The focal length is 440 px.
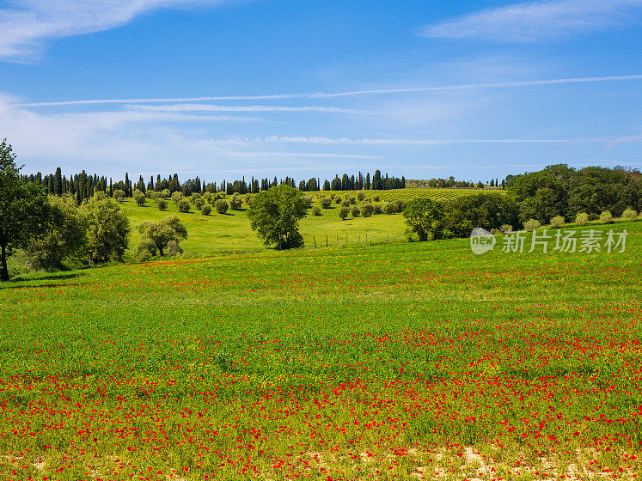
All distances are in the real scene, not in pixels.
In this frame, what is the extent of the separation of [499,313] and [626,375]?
9647 millimetres

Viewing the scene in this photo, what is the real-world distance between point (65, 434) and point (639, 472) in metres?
12.5

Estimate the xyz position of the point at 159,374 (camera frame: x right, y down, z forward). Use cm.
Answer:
(-529, 438, 1441)

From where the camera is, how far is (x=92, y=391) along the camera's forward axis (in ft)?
43.9

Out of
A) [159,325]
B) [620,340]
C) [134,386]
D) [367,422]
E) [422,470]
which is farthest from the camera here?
[159,325]

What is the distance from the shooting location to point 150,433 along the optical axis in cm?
1058

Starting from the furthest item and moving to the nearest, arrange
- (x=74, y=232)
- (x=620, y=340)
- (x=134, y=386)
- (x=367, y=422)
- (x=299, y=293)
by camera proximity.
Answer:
(x=74, y=232)
(x=299, y=293)
(x=620, y=340)
(x=134, y=386)
(x=367, y=422)

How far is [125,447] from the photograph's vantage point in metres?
10.1

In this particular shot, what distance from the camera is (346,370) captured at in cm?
1424

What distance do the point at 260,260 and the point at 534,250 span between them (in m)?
33.9

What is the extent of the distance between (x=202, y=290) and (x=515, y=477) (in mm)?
32675

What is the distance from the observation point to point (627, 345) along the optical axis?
15712mm

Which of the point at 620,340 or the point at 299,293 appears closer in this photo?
the point at 620,340

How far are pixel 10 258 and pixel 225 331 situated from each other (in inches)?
2535

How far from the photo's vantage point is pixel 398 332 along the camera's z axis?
18496 mm

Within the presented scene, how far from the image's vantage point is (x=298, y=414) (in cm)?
1144

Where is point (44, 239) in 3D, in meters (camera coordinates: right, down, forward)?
(-38.30, -0.15, 60.73)

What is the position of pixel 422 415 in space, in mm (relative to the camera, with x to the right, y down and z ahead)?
(2538, 4383, 11068)

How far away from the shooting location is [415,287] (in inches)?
1415

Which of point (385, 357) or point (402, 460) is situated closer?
point (402, 460)

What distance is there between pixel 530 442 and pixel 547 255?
142 feet

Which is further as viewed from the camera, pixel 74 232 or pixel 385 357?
pixel 74 232

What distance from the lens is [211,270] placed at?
51076mm
